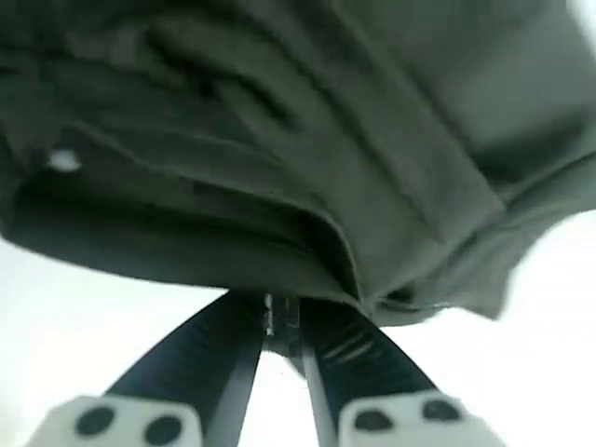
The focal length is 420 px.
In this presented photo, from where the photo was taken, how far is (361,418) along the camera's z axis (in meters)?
0.07

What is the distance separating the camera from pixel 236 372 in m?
0.09

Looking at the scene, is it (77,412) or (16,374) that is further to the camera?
(16,374)

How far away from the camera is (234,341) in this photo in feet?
0.32

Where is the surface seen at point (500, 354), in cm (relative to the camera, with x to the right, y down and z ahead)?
(7.5, 5.1, 16.4)

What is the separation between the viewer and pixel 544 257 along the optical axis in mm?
147

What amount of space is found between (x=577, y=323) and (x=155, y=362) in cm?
15.3

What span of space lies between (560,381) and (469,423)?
0.13m

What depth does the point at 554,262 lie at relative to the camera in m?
0.15

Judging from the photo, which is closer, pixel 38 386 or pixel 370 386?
pixel 370 386

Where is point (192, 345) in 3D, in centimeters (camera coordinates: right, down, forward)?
(-2.6, 2.7, 9.5)

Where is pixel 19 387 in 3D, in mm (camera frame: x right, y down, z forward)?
(-110, 63, 160)

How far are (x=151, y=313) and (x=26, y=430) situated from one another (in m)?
0.08

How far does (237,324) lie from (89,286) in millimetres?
70

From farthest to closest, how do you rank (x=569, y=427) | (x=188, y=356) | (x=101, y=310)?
(x=569, y=427), (x=101, y=310), (x=188, y=356)

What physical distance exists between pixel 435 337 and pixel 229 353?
0.306 ft

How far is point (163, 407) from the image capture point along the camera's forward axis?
7.3 cm

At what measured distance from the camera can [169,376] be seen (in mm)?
85

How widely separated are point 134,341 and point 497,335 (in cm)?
13.6

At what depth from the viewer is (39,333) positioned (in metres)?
0.15

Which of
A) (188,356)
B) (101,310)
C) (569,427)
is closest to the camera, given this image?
(188,356)

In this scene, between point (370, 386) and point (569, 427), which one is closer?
point (370, 386)

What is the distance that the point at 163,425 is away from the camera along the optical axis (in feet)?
0.23
